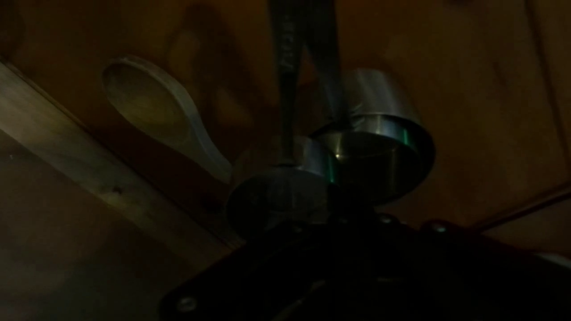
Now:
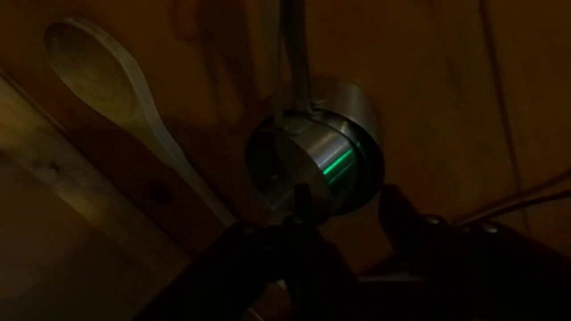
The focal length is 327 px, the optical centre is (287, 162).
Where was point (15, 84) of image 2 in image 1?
[76, 119]
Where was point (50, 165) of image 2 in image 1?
[113, 188]
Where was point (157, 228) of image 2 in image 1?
[209, 235]
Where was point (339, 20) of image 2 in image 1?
[377, 34]
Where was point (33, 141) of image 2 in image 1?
[97, 168]
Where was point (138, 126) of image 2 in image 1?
[190, 147]
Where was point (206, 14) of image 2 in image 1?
[249, 41]
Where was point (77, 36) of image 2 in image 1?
[132, 73]
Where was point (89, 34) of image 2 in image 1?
[143, 70]
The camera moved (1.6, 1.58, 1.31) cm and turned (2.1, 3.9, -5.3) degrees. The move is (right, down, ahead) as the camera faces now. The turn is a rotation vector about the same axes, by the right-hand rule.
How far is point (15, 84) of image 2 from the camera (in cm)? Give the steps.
In image 1: (76, 119)
Lens distortion: small
Without the rotation = (76, 119) rotated by (-2.1, -3.9, 5.3) degrees = (49, 108)
Disparity in x = 49 − 15 = 34 px
Pixels from centre = 49 − 287 = -238 px
Depth = (focal length × move right − pixels from centre × move ahead) / disparity = (327 × 1.6 − (-238) × 1.31) / 34 = (523.2 − (-311.78)) / 34 = 834.98 / 34 = 24.6 cm
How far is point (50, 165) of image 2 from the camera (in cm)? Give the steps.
In image 1: (113, 188)
Lens distortion: small
Without the rotation = (113, 188) rotated by (-2.1, -3.9, 5.3) degrees = (80, 183)
Disparity in x = 80 − 50 = 30 px
Pixels from centre = 80 − 287 = -207 px
Depth = (focal length × move right − pixels from centre × move ahead) / disparity = (327 × 1.6 − (-207) × 1.31) / 30 = (523.2 − (-271.17)) / 30 = 794.37 / 30 = 26.5 cm
